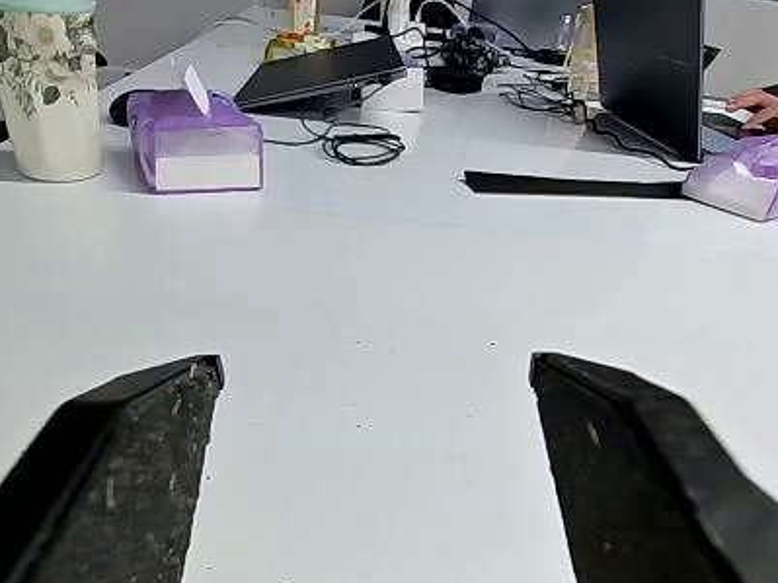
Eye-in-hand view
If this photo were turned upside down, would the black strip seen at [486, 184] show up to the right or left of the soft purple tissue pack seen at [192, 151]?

left

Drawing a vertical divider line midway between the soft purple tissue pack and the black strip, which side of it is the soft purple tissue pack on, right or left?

left

